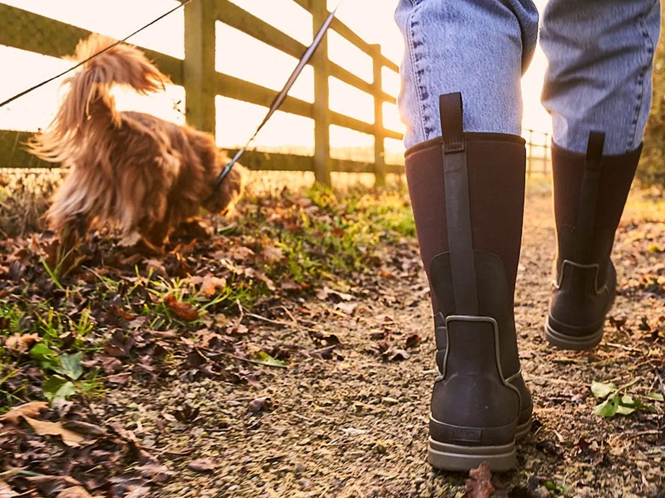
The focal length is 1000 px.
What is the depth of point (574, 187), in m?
1.65
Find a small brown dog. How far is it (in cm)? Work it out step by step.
Location: (128, 154)
Opposite edges: (72, 57), (181, 221)
Span in the image = √((181 − 72)² + (221 − 57)²) = 197 px
Physical span ≈ 44.4 cm
Depth = focal length × physical span / span in the image = 1000 × 44.4 / 197 = 225.4 cm
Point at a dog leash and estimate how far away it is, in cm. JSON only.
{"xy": [308, 52], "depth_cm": 194.9}
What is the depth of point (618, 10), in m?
1.59
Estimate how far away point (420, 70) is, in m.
1.35
